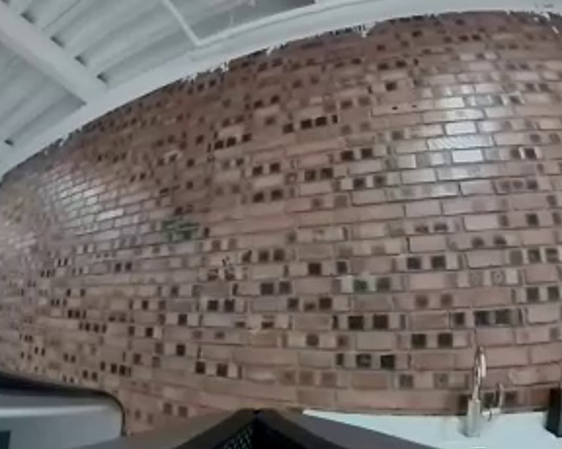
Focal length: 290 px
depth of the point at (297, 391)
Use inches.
33.9
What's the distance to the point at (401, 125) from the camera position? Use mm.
1075
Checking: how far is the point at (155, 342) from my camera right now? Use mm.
1078
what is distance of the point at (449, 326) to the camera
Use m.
0.795
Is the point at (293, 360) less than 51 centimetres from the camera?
no
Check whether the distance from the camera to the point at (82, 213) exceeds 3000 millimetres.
no
